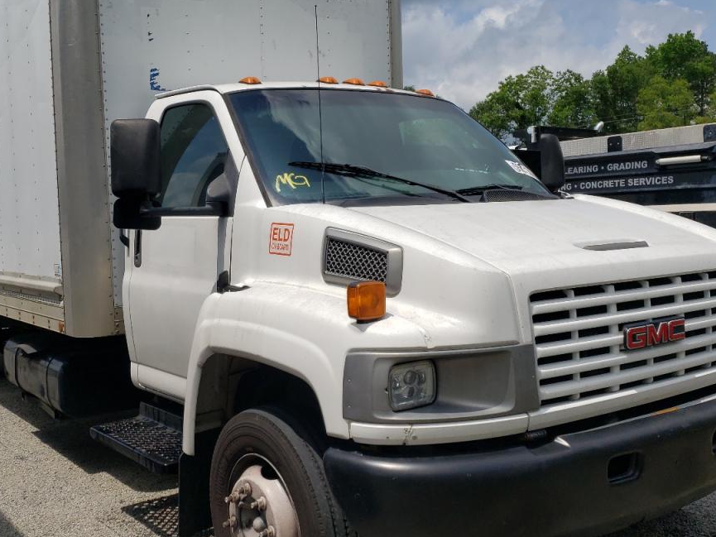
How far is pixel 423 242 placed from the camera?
10.4 ft

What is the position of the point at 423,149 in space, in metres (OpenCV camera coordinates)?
(0.33, -0.60, 4.31)

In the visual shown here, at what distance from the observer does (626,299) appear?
3.27m

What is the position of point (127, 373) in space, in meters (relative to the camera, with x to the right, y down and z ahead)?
(-1.50, 0.68, 5.49)

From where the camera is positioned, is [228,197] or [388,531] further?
[228,197]

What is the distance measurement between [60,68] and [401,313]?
2.88 meters

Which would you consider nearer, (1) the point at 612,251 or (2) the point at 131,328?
(1) the point at 612,251

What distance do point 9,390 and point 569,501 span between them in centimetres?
708

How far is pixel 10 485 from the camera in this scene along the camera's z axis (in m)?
5.63

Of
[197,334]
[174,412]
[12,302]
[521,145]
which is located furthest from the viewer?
[521,145]

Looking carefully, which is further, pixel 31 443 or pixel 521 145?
pixel 521 145

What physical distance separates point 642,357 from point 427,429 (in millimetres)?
955

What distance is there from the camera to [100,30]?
4845mm

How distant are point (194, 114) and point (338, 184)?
106cm

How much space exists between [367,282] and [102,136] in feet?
8.26

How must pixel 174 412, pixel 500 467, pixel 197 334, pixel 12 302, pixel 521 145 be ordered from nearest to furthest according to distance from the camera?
pixel 500 467, pixel 197 334, pixel 174 412, pixel 12 302, pixel 521 145

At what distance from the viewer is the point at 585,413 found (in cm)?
313

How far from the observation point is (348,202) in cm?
370

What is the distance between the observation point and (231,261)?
394 centimetres

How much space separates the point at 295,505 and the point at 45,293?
279cm

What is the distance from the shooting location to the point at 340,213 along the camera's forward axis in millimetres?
3463

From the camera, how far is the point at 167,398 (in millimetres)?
4620

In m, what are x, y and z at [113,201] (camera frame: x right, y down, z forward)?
(-1.43, -0.39, 4.96)
